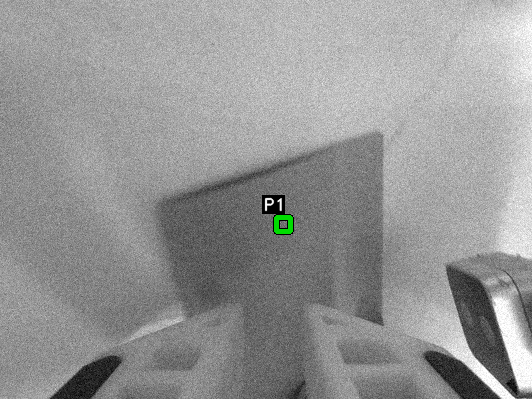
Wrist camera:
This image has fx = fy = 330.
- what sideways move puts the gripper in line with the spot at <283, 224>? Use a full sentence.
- The left/right displacement of the spot at <283, 224> relative to the tool tip is 0.4 cm right.
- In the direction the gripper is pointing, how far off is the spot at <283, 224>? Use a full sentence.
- The gripper's remaining advance to be level with the spot at <283, 224> is 3.3 cm.
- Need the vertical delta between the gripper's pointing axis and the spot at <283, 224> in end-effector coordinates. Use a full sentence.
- Viewed through the wrist-mounted camera, the spot at <283, 224> is displaced vertically from the gripper's boresight by 1.3 cm up.
